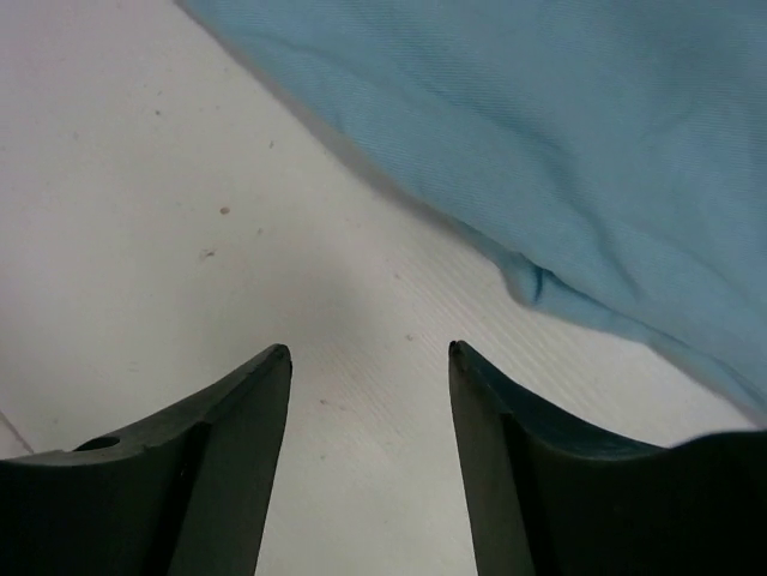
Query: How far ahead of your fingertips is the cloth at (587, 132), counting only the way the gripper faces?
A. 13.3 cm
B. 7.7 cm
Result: A. 13.3 cm
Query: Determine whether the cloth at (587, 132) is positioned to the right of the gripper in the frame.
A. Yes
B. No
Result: A. Yes
